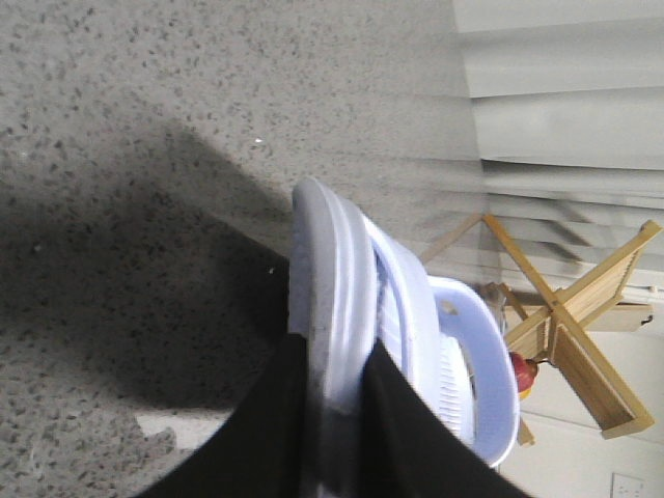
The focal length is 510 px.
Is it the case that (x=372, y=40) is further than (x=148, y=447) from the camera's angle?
Yes

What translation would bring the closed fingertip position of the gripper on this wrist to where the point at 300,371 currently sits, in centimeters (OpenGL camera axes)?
(-0.6, 0.7, 2.2)

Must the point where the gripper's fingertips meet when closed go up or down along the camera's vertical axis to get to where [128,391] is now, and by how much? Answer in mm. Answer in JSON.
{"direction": "down", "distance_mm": 22}

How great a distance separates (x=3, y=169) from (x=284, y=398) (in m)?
0.095

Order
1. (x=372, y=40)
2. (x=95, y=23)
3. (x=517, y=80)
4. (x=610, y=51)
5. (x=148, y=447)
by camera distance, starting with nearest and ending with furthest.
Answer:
1. (x=95, y=23)
2. (x=148, y=447)
3. (x=372, y=40)
4. (x=610, y=51)
5. (x=517, y=80)

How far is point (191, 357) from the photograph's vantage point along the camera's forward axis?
0.666ft

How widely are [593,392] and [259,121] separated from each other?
0.905 m

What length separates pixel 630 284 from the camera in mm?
1229

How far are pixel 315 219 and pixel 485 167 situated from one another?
2.876 ft

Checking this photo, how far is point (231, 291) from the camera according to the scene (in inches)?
8.80

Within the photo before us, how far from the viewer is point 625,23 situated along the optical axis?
1.701 feet

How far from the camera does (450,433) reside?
0.254ft

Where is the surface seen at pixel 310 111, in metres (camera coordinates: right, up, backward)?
(-0.012, 0.062, -0.272)

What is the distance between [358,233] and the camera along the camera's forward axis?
0.118 m

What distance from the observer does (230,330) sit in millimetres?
226

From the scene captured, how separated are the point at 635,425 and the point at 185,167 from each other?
2.660ft

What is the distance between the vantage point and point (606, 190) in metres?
0.879

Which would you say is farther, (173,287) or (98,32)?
(173,287)

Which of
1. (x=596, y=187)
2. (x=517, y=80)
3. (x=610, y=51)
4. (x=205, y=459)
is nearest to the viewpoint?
(x=205, y=459)

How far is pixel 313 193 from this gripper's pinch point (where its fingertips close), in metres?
0.045

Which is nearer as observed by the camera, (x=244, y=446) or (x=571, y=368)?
(x=244, y=446)

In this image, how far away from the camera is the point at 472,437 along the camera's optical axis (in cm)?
23.1

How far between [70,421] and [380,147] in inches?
11.00

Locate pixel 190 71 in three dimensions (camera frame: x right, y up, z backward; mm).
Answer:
(-51, 56, -184)

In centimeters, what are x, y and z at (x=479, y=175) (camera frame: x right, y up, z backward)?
(23.9, 8.6, -83.4)

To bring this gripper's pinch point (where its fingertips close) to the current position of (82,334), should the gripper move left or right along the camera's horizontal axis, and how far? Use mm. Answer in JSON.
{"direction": "left", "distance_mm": 74}

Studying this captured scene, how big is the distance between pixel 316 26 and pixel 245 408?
230 millimetres
